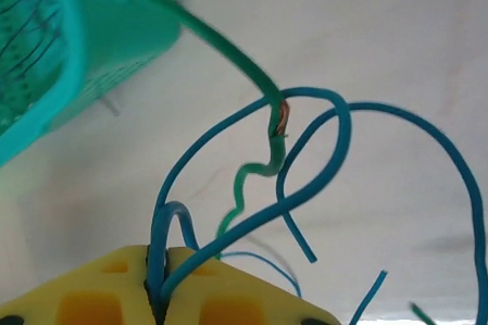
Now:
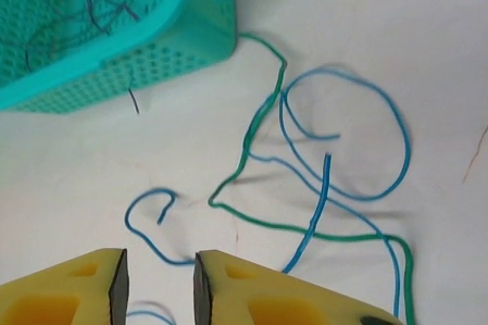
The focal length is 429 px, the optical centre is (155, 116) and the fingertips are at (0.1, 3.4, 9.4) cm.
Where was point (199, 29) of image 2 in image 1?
[130, 40]
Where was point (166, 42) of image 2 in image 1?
[103, 71]
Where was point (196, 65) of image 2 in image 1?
[148, 61]
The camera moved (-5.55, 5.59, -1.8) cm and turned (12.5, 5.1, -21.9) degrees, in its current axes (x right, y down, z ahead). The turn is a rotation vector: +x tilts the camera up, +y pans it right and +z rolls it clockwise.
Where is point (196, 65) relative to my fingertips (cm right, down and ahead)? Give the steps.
Same point in image 1: (148, 61)
Lens distortion: small
Without the rotation = (148, 61) rotated by (-12.5, -5.1, 21.9) degrees = (114, 147)
Shift in x = 114 - 196 = -82 px
Pixels from centre = 114 - 155 = -41 px
Depth = (focal length × move right - pixels from centre × move ahead) / shift = (429 × (-5.55) - (-41) × (-1.8)) / (-82) = (-2380.95 - 73.8) / (-82) = -2454.75 / (-82) = 29.9 cm
Right of the camera = (x - centre x) × depth / focal length = (196 - 155) × 29.9 / 429 = 2.9 cm
Down from the camera = (y - centre y) × depth / focal length = (65 - 116) × 29.9 / 429 = -3.6 cm
From the fingertips = (right, down, depth) - fingertips = (2.9, -3.6, 29.9) - (0.1, 3.4, 9.4) = (2.8, -7.0, 20.5) cm
If I closed now, would that point be between the fingertips? no
